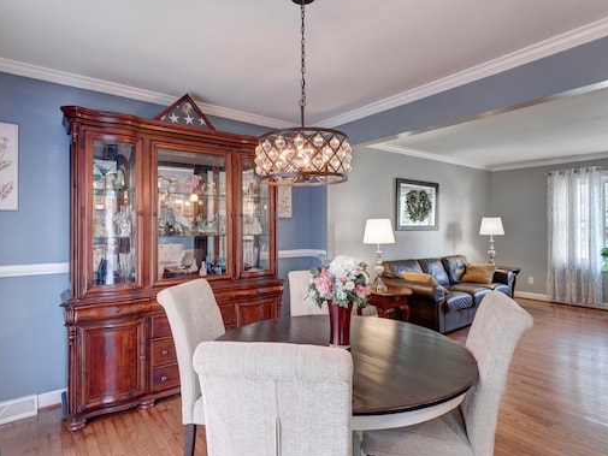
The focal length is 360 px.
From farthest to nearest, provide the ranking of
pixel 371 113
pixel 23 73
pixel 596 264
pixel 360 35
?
pixel 596 264, pixel 371 113, pixel 23 73, pixel 360 35

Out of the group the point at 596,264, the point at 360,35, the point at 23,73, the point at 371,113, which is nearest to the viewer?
the point at 360,35

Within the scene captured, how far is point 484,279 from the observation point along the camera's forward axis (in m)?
5.31

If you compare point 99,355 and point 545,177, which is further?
point 545,177

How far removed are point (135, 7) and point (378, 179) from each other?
12.2 feet

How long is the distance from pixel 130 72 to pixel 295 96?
1309 mm

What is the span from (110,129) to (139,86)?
1.96 ft

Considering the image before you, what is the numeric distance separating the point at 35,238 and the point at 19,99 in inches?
39.4

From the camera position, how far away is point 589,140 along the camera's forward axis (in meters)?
4.83

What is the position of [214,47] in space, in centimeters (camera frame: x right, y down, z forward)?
(-57, -116, 226)

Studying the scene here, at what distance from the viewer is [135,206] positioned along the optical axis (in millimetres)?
2631

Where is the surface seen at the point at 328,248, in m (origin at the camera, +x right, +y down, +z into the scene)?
(0.26, 0.22, 3.96)

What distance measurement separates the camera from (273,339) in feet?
6.06

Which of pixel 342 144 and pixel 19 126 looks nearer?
pixel 342 144

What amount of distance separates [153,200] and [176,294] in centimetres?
111

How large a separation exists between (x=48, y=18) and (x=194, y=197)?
1.50 metres

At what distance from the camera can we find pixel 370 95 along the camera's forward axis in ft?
10.2

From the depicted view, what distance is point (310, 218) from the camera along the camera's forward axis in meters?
4.16

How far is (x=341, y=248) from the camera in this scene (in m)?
4.52

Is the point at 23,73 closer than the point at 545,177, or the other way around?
the point at 23,73

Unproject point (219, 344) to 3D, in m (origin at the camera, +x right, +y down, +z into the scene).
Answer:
(-0.23, 0.32, 0.99)

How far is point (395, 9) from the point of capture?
1.86 m

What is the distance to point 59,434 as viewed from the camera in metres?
2.31
